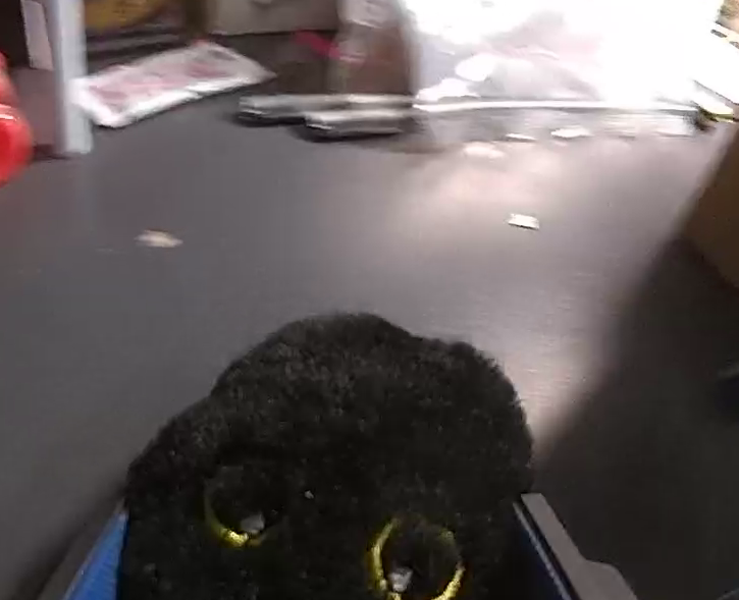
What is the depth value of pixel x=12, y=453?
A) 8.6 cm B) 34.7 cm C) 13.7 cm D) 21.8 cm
C) 13.7 cm
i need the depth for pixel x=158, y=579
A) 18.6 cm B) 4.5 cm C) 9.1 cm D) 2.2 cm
C) 9.1 cm
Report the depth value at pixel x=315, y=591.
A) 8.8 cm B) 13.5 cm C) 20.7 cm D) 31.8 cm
A) 8.8 cm
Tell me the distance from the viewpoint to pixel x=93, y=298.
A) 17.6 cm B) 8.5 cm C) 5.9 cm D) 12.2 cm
A) 17.6 cm
